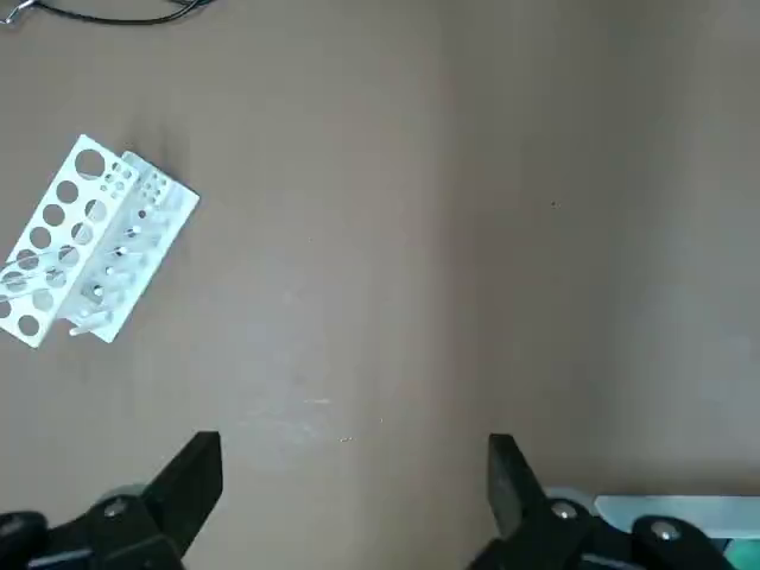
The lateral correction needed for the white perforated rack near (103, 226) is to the left.
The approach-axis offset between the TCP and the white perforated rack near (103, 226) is 31.9 cm.
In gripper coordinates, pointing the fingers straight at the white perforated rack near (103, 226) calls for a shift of 28.1 cm to the left and 7.7 cm up.
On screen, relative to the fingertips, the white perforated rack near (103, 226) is higher.
